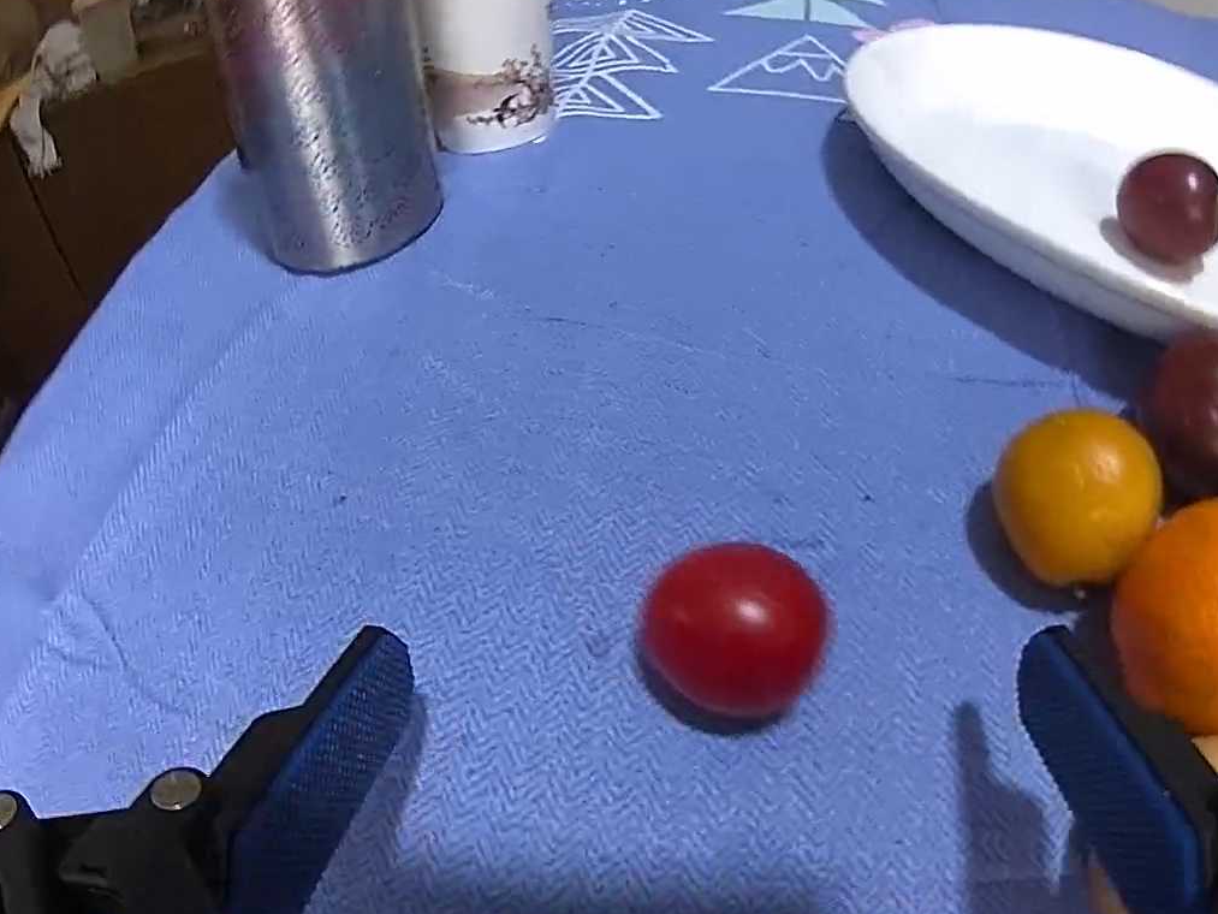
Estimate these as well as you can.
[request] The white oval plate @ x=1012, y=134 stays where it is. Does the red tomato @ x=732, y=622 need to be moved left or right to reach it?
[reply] Right
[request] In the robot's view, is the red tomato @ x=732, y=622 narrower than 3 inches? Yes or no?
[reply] Yes
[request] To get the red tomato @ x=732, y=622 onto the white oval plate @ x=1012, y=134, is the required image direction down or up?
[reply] Up
